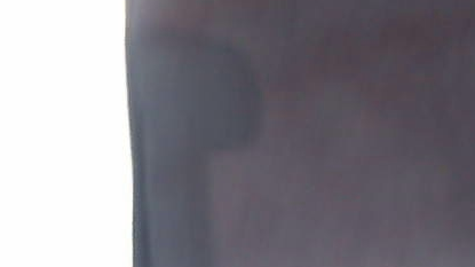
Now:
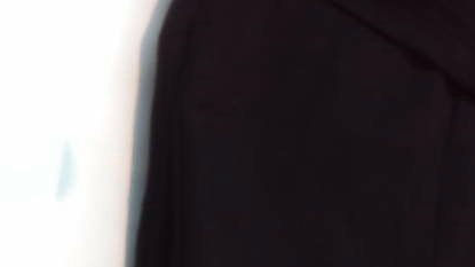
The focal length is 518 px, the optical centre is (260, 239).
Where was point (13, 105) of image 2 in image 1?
[10, 71]
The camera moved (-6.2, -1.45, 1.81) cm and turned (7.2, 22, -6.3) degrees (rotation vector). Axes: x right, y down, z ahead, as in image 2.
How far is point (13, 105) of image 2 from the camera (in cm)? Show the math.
Match in image 1: (10, 71)
Lens distortion: small
With the camera's turn undone = (10, 71) rotated by (-7.2, -22, 6.3) degrees = (-263, 54)
Shift in x = -263 − 13 = -276 px
Pixels from centre = -263 − 260 = -523 px
Depth = (focal length × move right − pixels from centre × move ahead) ÷ shift = (518 × (-6.2) − (-523) × 1.81) ÷ (-276) = (-3211.6 − (-946.63)) ÷ (-276) = -2264.97 ÷ (-276) = 8.2 cm
